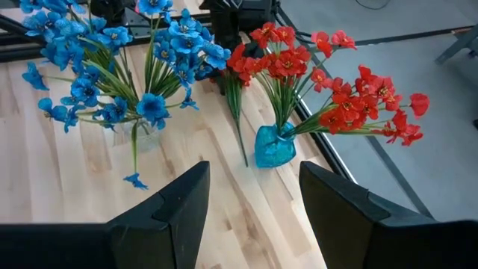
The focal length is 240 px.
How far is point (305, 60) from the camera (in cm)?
33.0
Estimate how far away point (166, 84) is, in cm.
35.7
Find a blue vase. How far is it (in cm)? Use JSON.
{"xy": [274, 149], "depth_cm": 46.7}
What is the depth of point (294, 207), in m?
0.51
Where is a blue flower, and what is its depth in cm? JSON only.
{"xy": [32, 75], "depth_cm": 29.5}
